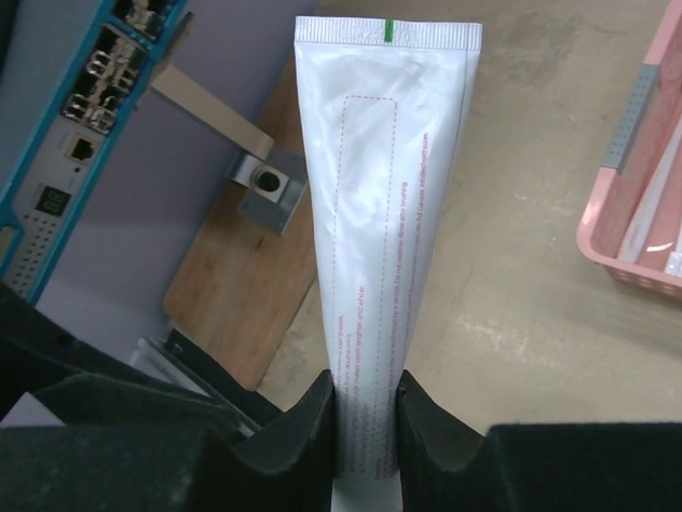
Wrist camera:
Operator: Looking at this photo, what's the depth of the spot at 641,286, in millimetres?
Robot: 333mm.
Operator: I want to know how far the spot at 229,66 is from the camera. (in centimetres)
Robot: 64.1cm.
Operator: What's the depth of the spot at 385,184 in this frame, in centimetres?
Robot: 11.5cm.
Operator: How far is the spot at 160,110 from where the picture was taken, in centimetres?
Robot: 60.5cm.
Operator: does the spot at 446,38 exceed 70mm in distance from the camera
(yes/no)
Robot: Yes.
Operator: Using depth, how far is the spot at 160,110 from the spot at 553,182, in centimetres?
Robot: 47.5cm.
